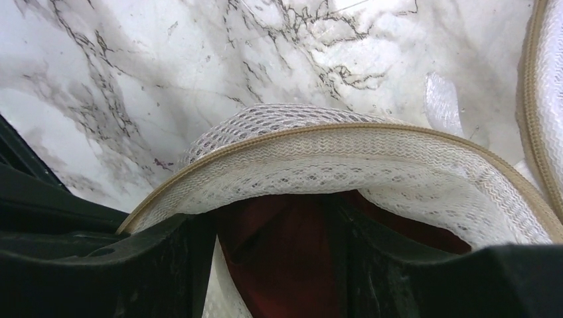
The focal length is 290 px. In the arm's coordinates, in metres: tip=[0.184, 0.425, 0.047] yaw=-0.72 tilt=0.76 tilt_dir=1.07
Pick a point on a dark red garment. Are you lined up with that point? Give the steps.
Dark red garment: pixel (270, 225)
Going straight down, the gripper lands at: (270, 196)
Error right in the image ≈ -0.003 m
Error up in the image ≈ -0.020 m
Image right, in the arm's axes = (cos(yaw), sin(yaw)) = (cos(-0.72), sin(-0.72)) = (0.752, -0.659)
Image up, in the arm's axes = (-sin(yaw), cos(yaw)) = (0.659, 0.752)
Move = error right · image right + error up · image up = -0.003 · (0.752, -0.659) + (-0.020) · (0.659, 0.752) = (-0.015, -0.013) m
Goal = tip + move = (0.184, 0.425) + (-0.015, -0.013) = (0.169, 0.412) m
Distance to move = √((-0.015)² + (-0.013)²) = 0.01985 m
Lined up (within 0.02 m)? 0.01985 < 0.02, so yes
